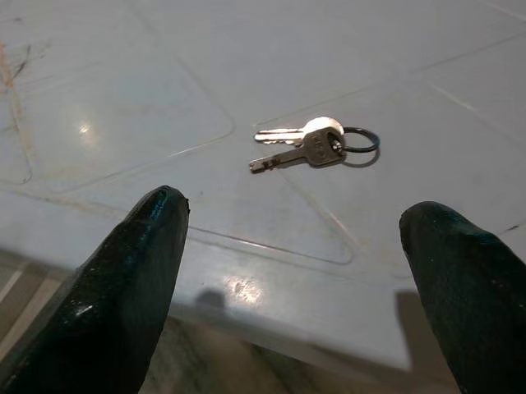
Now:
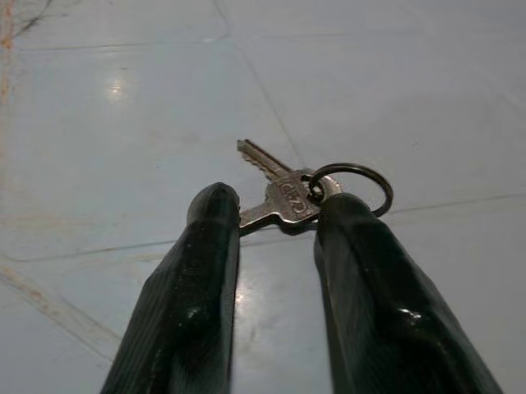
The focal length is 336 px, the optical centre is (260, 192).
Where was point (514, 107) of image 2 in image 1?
[358, 41]
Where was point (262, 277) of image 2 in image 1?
[202, 167]
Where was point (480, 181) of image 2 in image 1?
[331, 89]
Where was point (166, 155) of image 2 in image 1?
[133, 122]
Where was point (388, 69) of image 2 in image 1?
[272, 37]
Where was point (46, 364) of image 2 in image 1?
[93, 229]
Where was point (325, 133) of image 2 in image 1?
[232, 86]
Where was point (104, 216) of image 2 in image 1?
[104, 161]
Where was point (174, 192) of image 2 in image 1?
[143, 139]
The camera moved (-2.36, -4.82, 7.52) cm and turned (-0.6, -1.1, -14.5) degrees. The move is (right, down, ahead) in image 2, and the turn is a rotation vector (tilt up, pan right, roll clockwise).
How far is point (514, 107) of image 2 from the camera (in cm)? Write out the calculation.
Match in image 1: (358, 41)
Lens distortion: small
With the camera's turn undone = (358, 41) rotated by (0.6, 1.1, 14.5) degrees = (401, 66)
Parallax in x = 401 - 514 = -113 px
Pixels from centre = 401 - 260 = 141 px
Depth = (focal length * move right - pixels from centre * move ahead) / parallax = (336 * (-2.36) - 141 * 7.52) / (-113) = (-792.96 - 1060.32) / (-113) = -1853.28 / (-113) = 16.4 cm
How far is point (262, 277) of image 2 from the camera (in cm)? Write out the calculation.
Match in image 1: (202, 167)
Lens distortion: small
With the camera's turn undone = (202, 167) rotated by (0.6, 1.1, 14.5) degrees = (217, 151)
Parallax in y = 151 - 277 = -126 px
Pixels from centre = 151 - 192 = -41 px
Depth = (focal length * move down - pixels from centre * move ahead) / parallax = (336 * (-4.82) - (-41) * 7.52) / (-126) = (-1619.52 - (-308.32)) / (-126) = -1311.2 / (-126) = 10.4 cm
